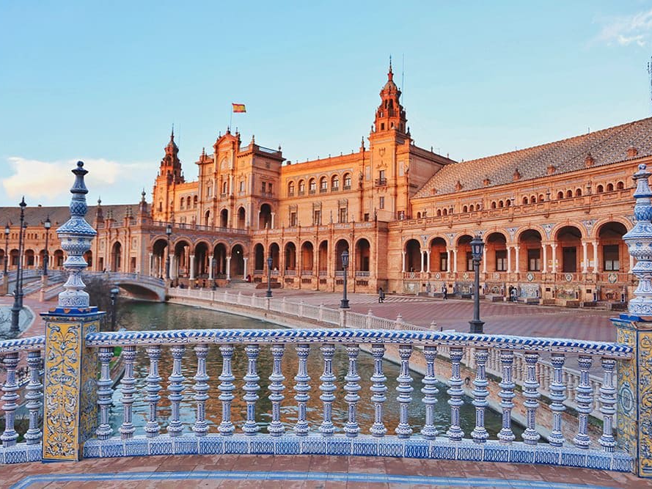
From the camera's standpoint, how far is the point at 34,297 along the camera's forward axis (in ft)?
109

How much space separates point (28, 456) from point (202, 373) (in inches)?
59.5

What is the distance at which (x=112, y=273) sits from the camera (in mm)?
40646

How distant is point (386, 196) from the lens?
50.6m

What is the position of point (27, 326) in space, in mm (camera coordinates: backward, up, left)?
(-18729, -3219, 11699)

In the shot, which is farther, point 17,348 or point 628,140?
point 628,140

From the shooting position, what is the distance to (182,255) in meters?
63.9

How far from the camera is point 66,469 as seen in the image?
148 inches

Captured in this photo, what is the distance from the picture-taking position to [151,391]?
401cm

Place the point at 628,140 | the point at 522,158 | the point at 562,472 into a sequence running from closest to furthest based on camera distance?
the point at 562,472, the point at 628,140, the point at 522,158

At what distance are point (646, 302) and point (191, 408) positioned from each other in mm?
9469

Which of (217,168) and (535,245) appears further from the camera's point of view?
(217,168)

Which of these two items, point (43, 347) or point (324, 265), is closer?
point (43, 347)

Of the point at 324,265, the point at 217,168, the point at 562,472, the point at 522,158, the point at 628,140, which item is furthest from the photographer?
the point at 217,168

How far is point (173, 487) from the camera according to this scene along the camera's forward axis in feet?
11.1

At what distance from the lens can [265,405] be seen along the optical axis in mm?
11419

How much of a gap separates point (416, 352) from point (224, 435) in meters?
10.9

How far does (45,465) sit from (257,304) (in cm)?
2464

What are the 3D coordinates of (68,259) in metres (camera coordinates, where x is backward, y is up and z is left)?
(-4.25, -0.13, 2.29)

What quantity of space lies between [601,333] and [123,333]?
1614 cm

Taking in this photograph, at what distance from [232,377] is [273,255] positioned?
54799 millimetres

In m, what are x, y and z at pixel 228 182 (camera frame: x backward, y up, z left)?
(-61.86, 8.14, 12.72)

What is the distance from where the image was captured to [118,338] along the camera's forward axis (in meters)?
4.01
